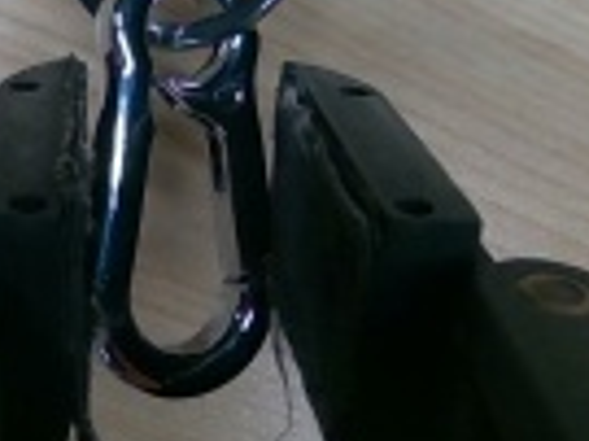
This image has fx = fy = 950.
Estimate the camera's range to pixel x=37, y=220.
Roughly 2.9 in
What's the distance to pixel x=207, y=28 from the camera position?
Roughly 3.7 in
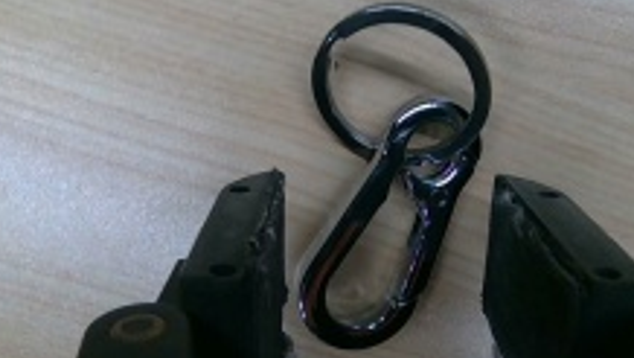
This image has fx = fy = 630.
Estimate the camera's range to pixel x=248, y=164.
Roughly 4.6 in
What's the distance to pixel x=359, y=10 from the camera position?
Roughly 4.4 in
